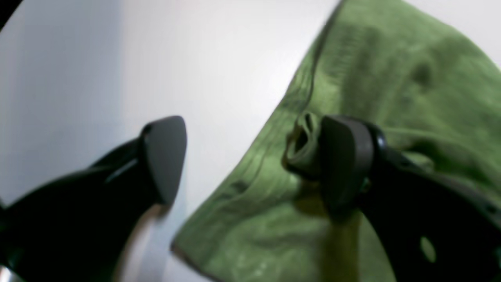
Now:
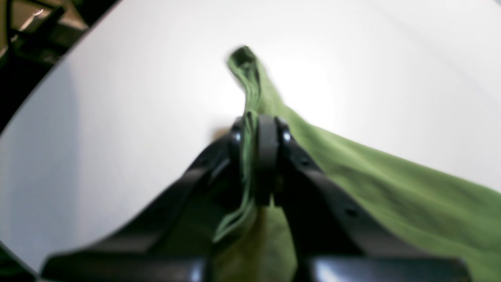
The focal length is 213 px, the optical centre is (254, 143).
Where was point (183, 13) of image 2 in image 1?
out of view
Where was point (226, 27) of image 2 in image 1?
out of view
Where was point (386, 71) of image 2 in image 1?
out of view
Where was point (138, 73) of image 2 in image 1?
out of view
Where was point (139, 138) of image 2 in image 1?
[219, 43]
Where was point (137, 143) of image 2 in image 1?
[215, 53]
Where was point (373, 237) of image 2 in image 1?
on the gripper
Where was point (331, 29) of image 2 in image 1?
out of view
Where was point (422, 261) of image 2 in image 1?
on the gripper
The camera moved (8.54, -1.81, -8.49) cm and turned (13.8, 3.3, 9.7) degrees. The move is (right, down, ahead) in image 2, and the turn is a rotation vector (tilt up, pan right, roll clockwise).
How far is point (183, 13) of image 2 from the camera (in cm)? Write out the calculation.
Same point in image 1: out of view, so can't triangulate
Depth by eye ≈ 30.3 cm
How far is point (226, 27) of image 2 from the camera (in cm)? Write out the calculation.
Same point in image 1: out of view, so can't triangulate
Depth by eye ≈ 29.6 cm
